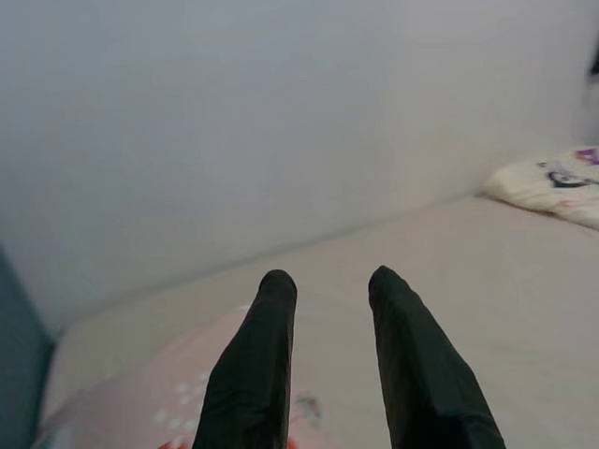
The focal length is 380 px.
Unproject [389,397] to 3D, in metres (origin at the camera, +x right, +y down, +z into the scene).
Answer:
(0.018, 0.036, 0.078)

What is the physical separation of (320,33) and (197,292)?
2.131 ft

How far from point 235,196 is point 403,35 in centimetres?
57.3

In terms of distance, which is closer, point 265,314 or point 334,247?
point 265,314

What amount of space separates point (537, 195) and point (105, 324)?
1188mm

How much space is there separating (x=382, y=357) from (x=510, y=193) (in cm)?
123.9

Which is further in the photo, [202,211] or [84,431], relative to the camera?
[202,211]

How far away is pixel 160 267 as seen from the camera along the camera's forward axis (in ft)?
2.860

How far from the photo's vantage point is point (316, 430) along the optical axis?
451mm

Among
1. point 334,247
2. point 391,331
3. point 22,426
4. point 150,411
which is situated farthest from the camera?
point 334,247

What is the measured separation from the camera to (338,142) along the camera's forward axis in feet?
3.156

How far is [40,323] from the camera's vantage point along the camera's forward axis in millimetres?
786

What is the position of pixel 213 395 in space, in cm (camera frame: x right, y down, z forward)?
(-1.5, 3.0, 6.6)

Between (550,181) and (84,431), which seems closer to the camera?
(84,431)

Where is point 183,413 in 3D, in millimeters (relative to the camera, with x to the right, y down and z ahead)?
(-137, 221, 438)

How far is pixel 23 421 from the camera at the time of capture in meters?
0.578

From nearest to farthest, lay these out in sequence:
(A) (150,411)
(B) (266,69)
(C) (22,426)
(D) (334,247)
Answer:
(A) (150,411) < (C) (22,426) < (B) (266,69) < (D) (334,247)

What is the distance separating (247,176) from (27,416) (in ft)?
1.934

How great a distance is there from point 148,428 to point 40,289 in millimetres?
524

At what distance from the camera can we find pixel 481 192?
1.243 meters

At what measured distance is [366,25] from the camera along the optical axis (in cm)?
88.9

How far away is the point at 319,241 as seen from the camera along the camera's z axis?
1.035 meters

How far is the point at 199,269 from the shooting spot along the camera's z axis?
913 mm
